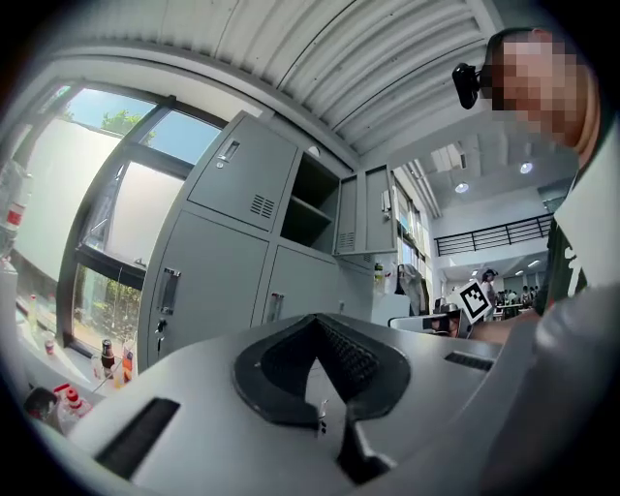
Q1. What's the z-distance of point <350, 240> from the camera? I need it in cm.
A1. 58.1

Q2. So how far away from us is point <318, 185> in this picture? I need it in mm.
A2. 786

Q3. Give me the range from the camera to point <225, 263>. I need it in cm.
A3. 35.4

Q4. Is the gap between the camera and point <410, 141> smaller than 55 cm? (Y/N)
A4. N

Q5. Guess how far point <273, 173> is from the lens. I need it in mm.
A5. 487

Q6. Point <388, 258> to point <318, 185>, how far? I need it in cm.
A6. 65.1

